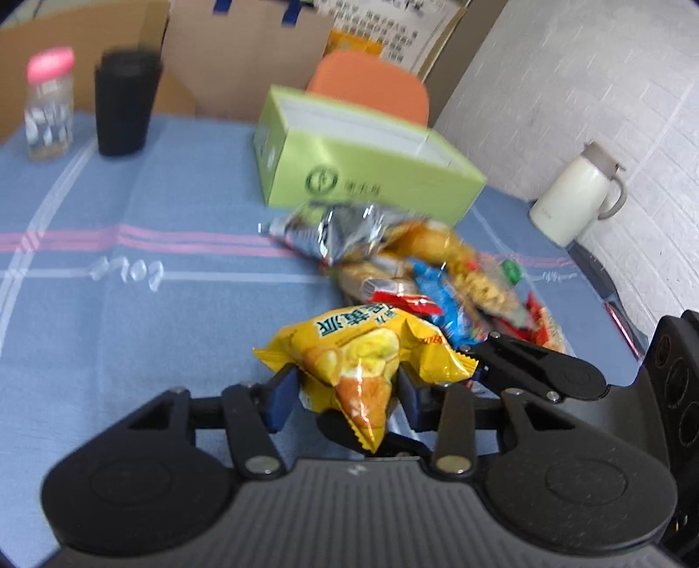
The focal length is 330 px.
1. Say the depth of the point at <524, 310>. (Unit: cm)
32.9 centimetres.
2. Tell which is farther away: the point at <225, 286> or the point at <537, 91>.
The point at <537, 91>.
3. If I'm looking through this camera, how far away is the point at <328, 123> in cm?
42.6 centimetres.
